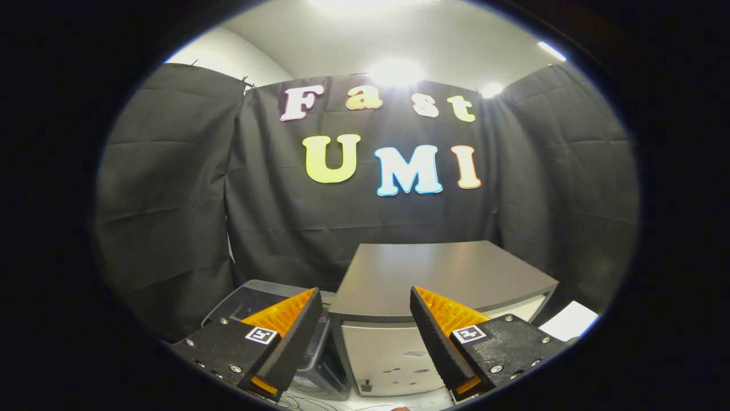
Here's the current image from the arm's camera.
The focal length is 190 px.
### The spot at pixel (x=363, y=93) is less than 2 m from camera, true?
Yep

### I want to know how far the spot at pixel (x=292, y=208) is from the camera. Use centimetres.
90.5

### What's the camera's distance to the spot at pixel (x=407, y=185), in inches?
38.1

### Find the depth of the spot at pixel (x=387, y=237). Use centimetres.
96.5

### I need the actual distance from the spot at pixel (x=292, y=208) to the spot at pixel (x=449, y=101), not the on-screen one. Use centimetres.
126.6

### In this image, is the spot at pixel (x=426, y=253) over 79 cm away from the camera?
Nope

